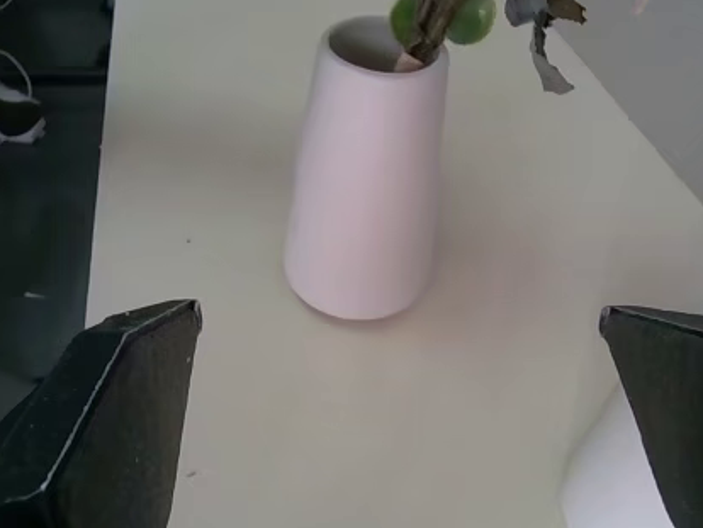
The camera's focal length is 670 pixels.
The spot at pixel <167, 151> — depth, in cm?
44.6 centimeters
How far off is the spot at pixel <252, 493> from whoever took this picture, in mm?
287 millimeters
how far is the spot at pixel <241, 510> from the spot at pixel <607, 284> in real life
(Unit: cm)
25.4 centimeters
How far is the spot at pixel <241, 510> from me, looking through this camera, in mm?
281 millimeters
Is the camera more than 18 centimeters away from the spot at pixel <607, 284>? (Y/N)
Y
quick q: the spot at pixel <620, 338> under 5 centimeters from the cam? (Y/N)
N
